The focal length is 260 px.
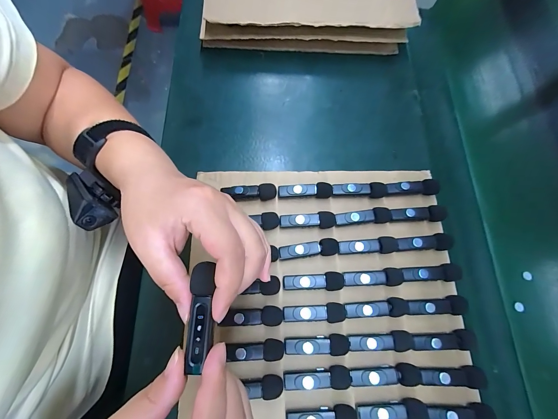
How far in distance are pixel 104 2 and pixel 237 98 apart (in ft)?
5.436

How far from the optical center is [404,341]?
261 mm

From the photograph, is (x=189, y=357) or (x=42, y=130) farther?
(x=42, y=130)

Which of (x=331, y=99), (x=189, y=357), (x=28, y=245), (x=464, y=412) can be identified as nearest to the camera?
(x=189, y=357)

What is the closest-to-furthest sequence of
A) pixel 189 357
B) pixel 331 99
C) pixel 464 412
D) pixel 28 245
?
pixel 189 357, pixel 28 245, pixel 464 412, pixel 331 99

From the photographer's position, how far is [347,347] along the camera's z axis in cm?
25.7

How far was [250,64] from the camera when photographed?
386 mm

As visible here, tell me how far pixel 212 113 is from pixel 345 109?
0.185 m

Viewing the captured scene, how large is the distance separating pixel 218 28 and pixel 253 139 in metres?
0.172

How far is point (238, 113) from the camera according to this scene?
0.351 meters

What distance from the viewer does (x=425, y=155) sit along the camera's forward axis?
342 mm

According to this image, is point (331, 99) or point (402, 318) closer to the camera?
point (402, 318)

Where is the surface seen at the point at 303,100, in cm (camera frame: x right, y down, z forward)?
(3.6, -15.5, 36.4)

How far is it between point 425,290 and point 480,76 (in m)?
0.698

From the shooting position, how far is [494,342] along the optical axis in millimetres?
282

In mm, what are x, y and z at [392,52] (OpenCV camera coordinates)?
(172, -238, 387)

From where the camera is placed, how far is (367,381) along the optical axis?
0.804ft

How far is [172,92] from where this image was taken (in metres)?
0.365

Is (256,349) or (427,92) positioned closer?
(256,349)

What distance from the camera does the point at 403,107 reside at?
367 mm

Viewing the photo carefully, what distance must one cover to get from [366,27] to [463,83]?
0.538m

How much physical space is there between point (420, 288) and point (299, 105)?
27.7 cm

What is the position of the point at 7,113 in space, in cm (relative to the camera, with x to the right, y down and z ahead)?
(-26.3, -9.3, 24.8)
